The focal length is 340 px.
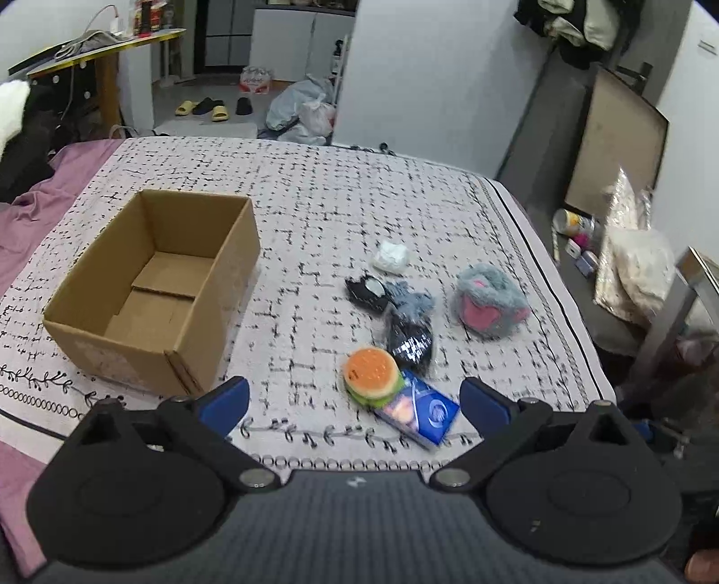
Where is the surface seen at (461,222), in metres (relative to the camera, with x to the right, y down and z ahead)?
(0.193, -0.142, 0.576)

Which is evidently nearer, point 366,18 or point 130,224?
point 130,224

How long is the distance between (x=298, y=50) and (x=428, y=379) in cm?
273.1

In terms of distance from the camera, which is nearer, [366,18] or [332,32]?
[366,18]

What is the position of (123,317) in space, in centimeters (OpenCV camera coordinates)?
(-26.4, 1.9, 31.5)

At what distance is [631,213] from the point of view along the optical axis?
0.568 metres

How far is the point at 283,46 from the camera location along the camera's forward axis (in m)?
2.034

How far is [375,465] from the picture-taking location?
0.278m

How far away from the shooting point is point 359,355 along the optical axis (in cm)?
32.0

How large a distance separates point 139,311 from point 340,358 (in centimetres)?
23.7

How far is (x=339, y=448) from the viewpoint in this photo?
28.1 cm

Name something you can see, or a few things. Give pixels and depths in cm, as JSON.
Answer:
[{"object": "cardboard box", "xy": [153, 288], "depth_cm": 33.9}]

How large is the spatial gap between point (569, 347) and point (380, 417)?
0.987 feet

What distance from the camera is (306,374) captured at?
320 millimetres

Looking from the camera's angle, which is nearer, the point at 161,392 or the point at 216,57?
the point at 161,392

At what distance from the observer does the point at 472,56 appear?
1.174 metres

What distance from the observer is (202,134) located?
1562mm

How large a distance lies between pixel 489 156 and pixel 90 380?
1868 mm
